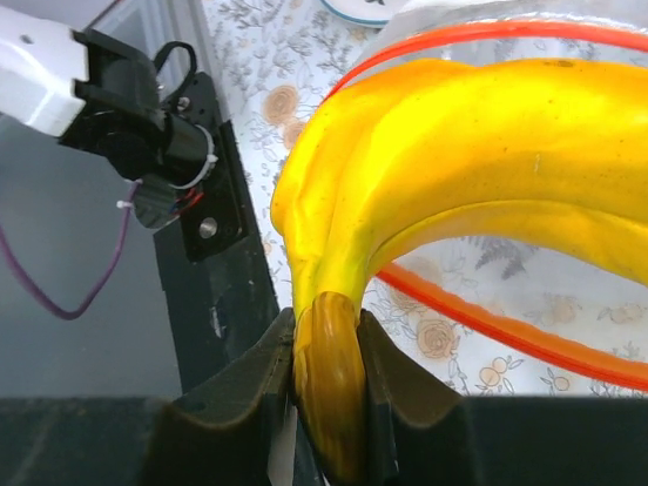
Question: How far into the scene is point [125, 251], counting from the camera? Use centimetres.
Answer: ~50.0 centimeters

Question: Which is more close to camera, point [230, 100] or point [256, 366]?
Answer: Point [256, 366]

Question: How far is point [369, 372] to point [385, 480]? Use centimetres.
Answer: ~3.1 centimeters

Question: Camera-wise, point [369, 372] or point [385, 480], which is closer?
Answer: Point [385, 480]

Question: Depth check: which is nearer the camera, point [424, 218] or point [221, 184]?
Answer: Point [424, 218]

